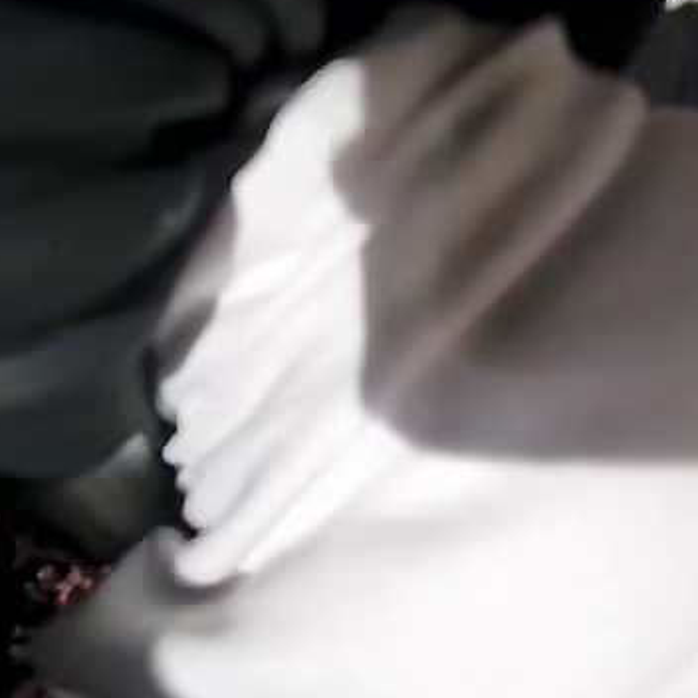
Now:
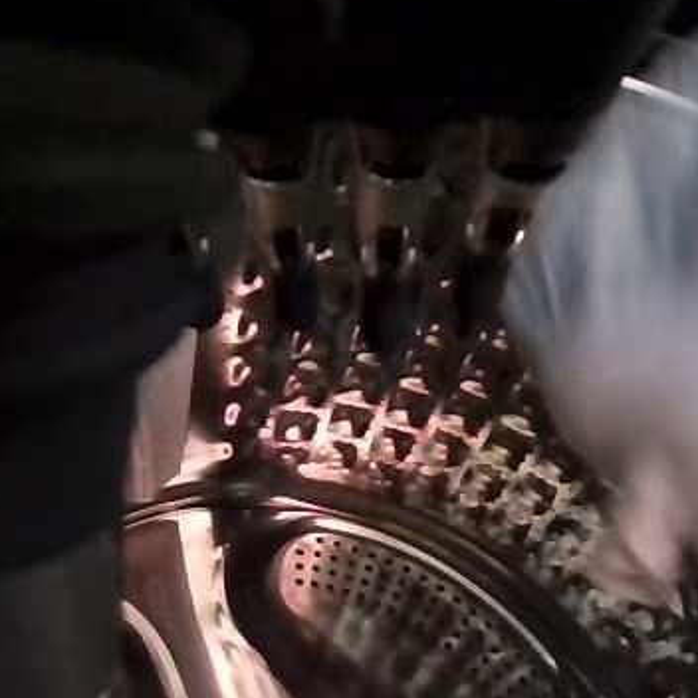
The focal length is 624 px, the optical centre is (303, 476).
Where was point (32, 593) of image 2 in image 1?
on the gripper
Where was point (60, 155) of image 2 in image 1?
on the gripper
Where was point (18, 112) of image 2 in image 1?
on the gripper
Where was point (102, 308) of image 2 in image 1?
on the gripper
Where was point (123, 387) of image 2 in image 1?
on the gripper
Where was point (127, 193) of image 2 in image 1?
on the gripper
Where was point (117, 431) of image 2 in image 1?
on the gripper
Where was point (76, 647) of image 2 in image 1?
on the gripper
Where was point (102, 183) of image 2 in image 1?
on the gripper
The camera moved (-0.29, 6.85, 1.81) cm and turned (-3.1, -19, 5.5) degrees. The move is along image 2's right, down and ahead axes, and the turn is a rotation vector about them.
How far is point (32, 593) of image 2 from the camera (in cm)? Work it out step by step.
In image 1: it moves with the camera, so can't triangulate
Depth by eye ≈ 6.5 cm
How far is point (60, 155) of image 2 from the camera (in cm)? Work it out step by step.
In image 1: it moves with the camera, so can't triangulate
Depth by eye ≈ 4.6 cm
